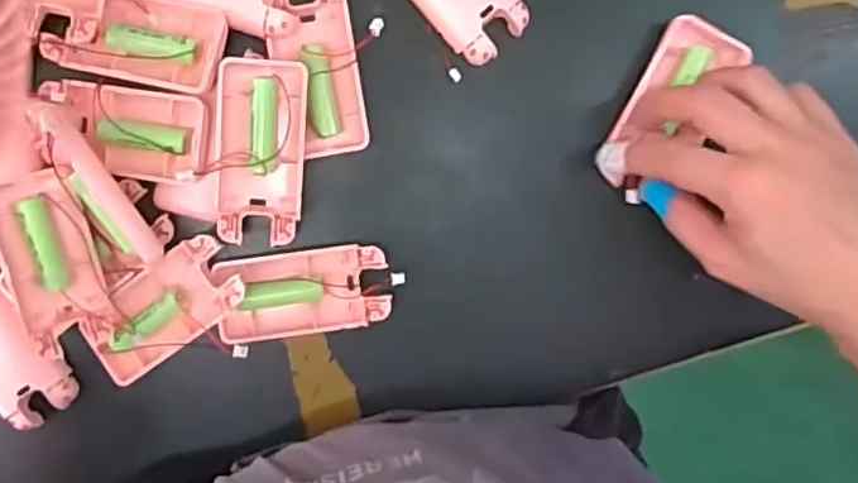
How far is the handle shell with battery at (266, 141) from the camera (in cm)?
39.3
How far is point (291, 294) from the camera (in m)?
0.403
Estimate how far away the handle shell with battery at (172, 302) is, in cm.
39.9
